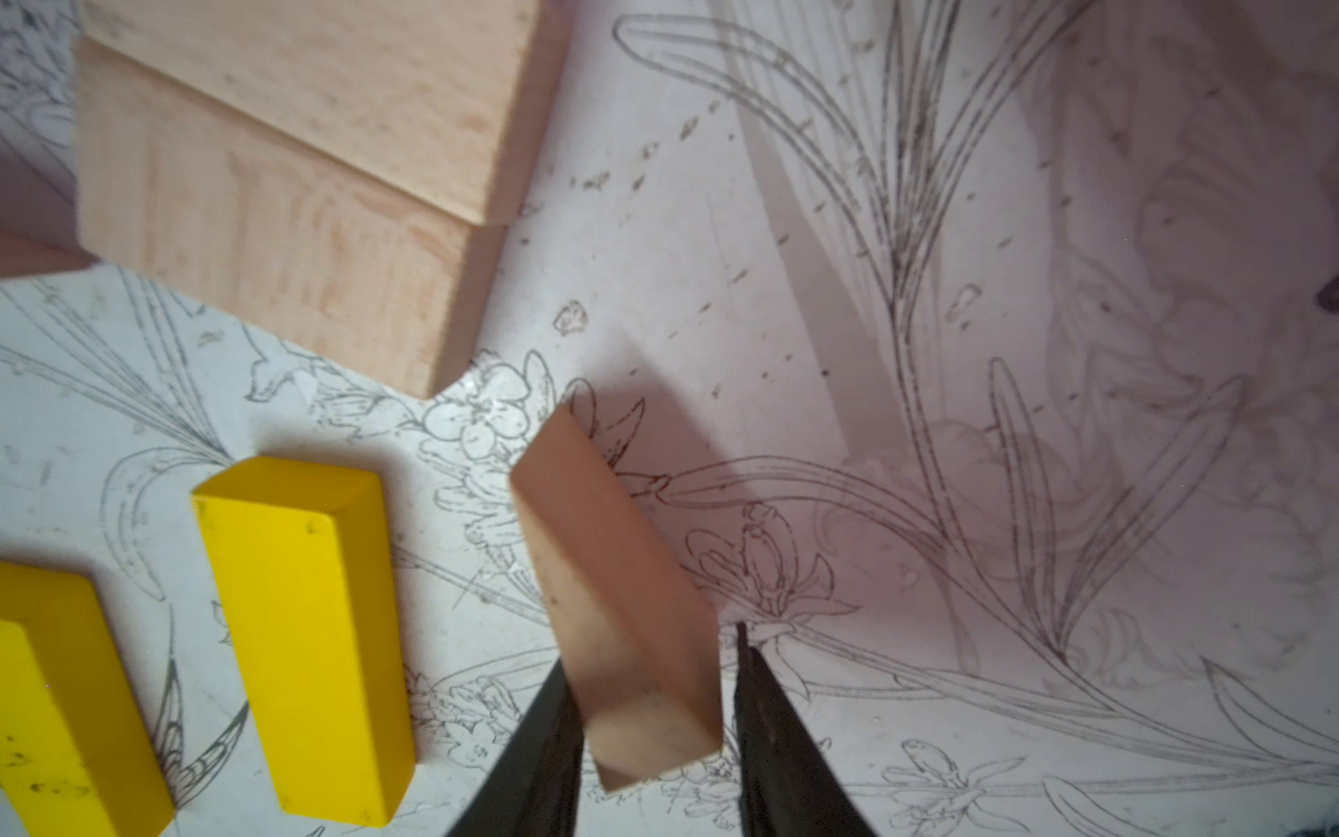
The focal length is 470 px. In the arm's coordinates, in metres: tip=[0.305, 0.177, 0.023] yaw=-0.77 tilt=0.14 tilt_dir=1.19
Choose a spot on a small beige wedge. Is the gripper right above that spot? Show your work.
Small beige wedge: pixel (623, 616)
Spot straight below the gripper: (661, 678)
Error right in the picture ≈ -0.005 m
Error up in the picture ≈ 0.026 m
Picture right, in the arm's axes = (cos(yaw), sin(yaw)) = (cos(-0.77), sin(-0.77)) = (0.718, -0.696)
Picture up, in the arm's axes = (-sin(yaw), cos(yaw)) = (0.696, 0.718)
Move = error right · picture right + error up · picture up = -0.005 · (0.718, -0.696) + 0.026 · (0.696, 0.718) = (0.015, 0.022) m
Target = tip + move = (0.305, 0.177) + (0.015, 0.022) = (0.320, 0.199) m
Distance to move = √(0.015² + 0.022²) = 0.027 m
Lined up (within 0.02 m)? 0.027 ≥ 0.02, so no
